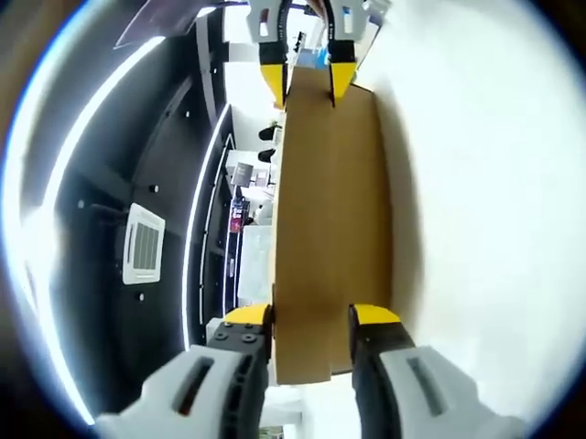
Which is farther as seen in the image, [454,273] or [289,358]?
[289,358]

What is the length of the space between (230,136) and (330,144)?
620.8 cm

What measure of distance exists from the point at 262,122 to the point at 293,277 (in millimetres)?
6045

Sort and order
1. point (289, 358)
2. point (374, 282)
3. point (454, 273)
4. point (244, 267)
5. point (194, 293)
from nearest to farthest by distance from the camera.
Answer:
point (454, 273), point (289, 358), point (374, 282), point (244, 267), point (194, 293)

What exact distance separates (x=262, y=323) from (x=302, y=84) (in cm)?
20.1

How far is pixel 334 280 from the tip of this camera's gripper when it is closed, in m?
0.02

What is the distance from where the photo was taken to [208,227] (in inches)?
186.04

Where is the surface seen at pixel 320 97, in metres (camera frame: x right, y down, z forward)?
(0.012, -0.116, 0.155)

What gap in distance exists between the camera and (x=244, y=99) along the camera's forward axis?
4381 mm

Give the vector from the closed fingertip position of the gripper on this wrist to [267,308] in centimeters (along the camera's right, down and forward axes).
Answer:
(-2.2, 0.6, -1.2)

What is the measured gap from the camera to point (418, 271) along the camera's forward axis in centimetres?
11.4

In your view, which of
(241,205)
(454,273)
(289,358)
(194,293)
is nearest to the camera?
(454,273)

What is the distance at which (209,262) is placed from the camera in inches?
191.26

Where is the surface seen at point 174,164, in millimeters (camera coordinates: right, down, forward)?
(-2359, -1010, 2729)

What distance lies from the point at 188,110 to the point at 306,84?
3.99 meters

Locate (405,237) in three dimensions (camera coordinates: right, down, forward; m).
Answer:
(0.075, 0.013, 0.135)

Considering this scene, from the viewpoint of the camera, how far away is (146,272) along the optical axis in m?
1.92

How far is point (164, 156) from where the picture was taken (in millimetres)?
2391

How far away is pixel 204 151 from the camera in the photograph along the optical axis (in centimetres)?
383.8

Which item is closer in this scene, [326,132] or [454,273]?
[454,273]

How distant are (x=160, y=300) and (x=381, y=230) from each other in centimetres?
374.5

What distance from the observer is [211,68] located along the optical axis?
2935 mm

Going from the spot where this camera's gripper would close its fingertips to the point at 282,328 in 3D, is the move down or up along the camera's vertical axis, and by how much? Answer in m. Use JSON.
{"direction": "down", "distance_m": 0.022}

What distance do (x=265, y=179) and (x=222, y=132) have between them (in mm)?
2670

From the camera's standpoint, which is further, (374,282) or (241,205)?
(241,205)

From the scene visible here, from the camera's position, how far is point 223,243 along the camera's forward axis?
558.2 centimetres

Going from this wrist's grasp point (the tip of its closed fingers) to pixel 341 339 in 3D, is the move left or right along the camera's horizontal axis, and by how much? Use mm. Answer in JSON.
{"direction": "right", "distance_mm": 28}
